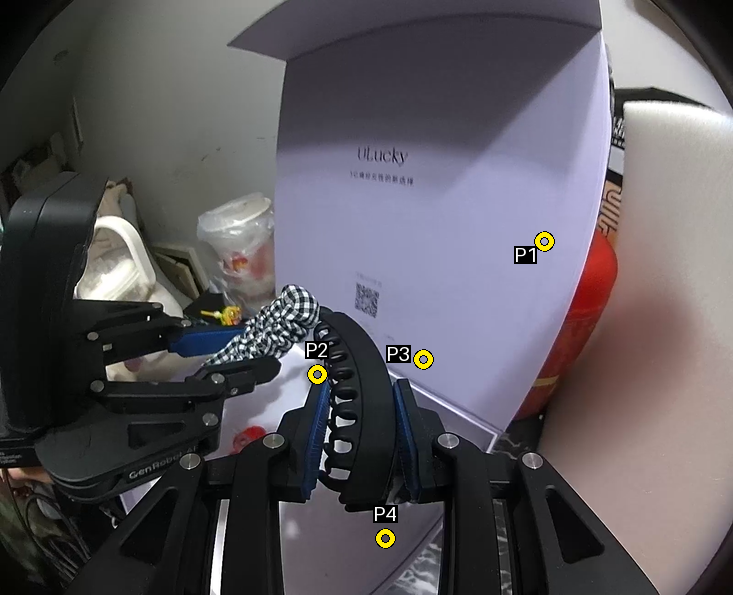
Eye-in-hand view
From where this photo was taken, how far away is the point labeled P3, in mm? 166 mm
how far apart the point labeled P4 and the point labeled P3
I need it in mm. 129 mm
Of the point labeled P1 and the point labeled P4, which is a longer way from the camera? the point labeled P4
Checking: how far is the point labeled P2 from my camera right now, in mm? 262 mm
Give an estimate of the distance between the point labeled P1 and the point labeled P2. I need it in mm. 221 mm
